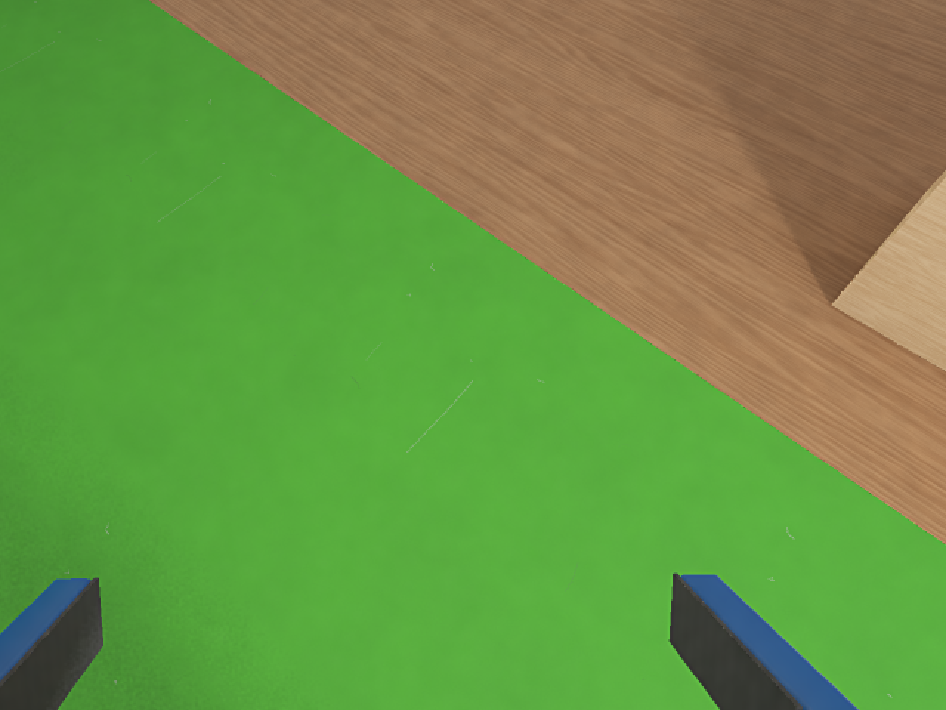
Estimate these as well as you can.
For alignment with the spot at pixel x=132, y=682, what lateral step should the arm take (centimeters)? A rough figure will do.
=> Left 14 cm
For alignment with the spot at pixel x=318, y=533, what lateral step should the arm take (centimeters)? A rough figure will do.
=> Left 4 cm
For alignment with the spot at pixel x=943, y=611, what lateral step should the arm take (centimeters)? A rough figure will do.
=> Right 32 cm
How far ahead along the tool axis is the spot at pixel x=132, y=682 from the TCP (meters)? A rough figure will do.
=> Roughly 0.24 m
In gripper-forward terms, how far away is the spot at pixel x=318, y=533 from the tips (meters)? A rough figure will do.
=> Roughly 0.30 m
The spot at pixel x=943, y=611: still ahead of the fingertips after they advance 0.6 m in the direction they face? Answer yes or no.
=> No
